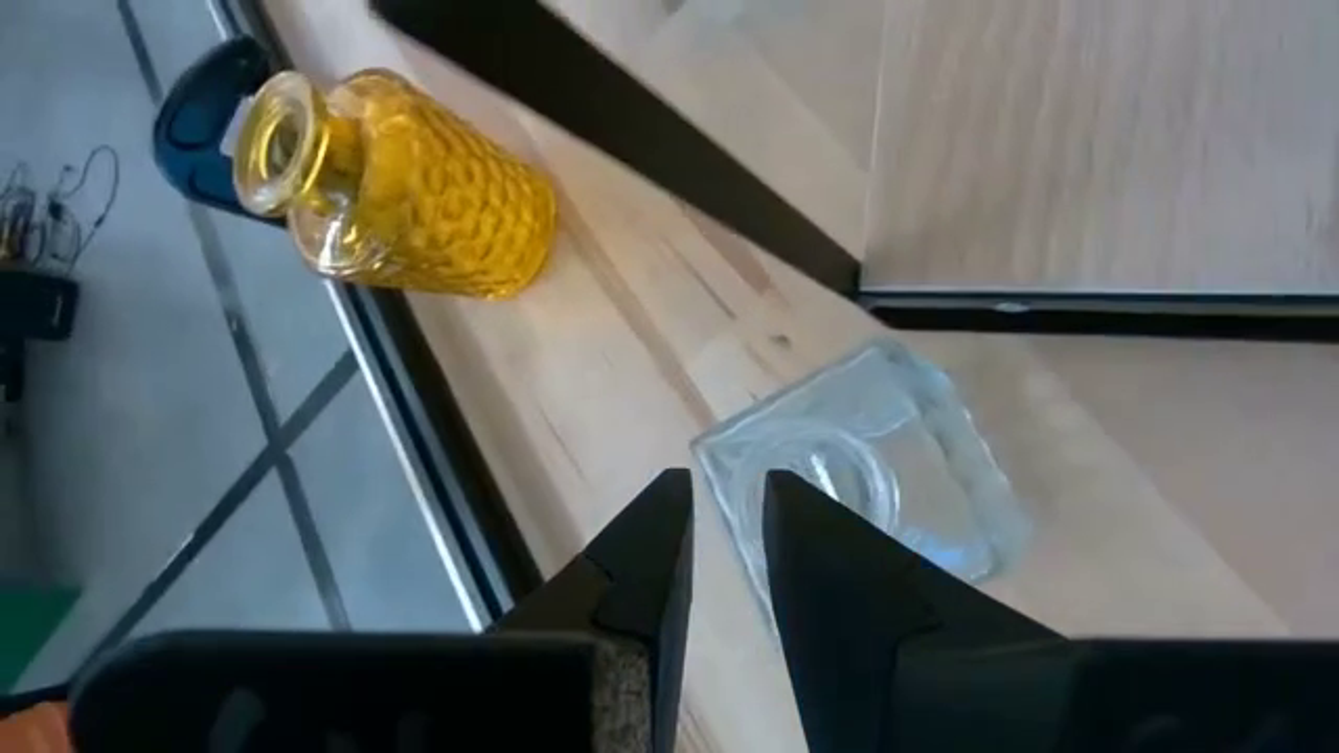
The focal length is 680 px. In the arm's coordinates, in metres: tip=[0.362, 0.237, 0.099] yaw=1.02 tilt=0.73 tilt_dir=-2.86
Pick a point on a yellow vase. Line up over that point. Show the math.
Yellow vase: pixel (409, 185)
Going straight down, the gripper lands at: (914, 482)
Error right in the picture ≈ -0.132 m
Error up in the picture ≈ 0.095 m
Picture right, in the arm's axes = (cos(yaw), sin(yaw)) = (cos(1.02), sin(1.02)) = (0.523, 0.852)
Picture up, in the arm's axes = (-sin(yaw), cos(yaw)) = (-0.852, 0.523)
Move = error right × picture right + error up × picture up = -0.132 × (0.523, 0.852) + 0.095 × (-0.852, 0.523) = (-0.150, -0.063) m
New position = tip + move = (0.362, 0.237) + (-0.150, -0.063) = (0.212, 0.174) m
Length of the move = √((-0.150)² + (-0.063)²) = 0.163 m
Lined up to begin with (within 0.02 m)? 0.163 ≥ 0.02, so no
